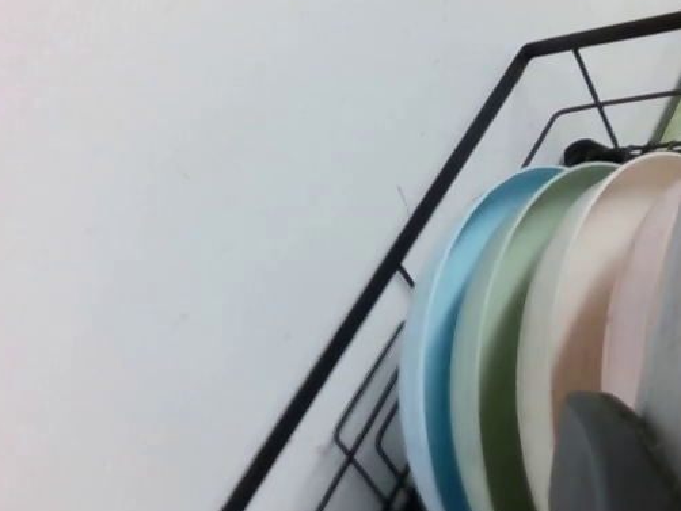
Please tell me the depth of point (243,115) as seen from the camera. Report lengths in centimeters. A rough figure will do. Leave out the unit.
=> 39
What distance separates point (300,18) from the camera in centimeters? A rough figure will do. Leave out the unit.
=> 40
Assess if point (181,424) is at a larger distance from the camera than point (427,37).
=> No
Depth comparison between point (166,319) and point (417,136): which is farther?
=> point (417,136)
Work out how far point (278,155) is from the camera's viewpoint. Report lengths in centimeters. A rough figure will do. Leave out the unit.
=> 40
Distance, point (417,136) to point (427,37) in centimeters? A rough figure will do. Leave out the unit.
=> 6
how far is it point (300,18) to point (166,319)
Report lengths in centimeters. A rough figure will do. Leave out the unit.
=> 16
